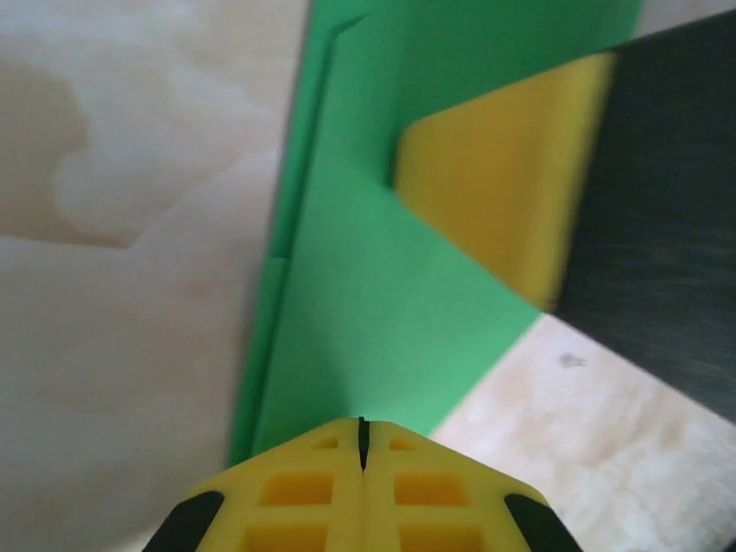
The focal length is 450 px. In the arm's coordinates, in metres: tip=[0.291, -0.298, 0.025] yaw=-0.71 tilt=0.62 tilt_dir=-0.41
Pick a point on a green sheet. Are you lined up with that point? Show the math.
Green sheet: pixel (368, 299)
Where the gripper would land, going straight down: (338, 421)
Error right in the image ≈ 0.008 m
Error up in the image ≈ 0.028 m
Image right, in the arm's axes = (cos(yaw), sin(yaw)) = (cos(-0.71), sin(-0.71)) = (0.758, -0.652)
Image up, in the arm's axes = (-sin(yaw), cos(yaw)) = (0.652, 0.758)
Move = error right · image right + error up · image up = 0.008 · (0.758, -0.652) + 0.028 · (0.652, 0.758) = (0.024, 0.016) m
Target = tip + move = (0.291, -0.298) + (0.024, 0.016) = (0.315, -0.282) m
Length of the move = √(0.024² + 0.016²) = 0.029 m
Lined up (within 0.02 m)? 0.029 ≥ 0.02, so no
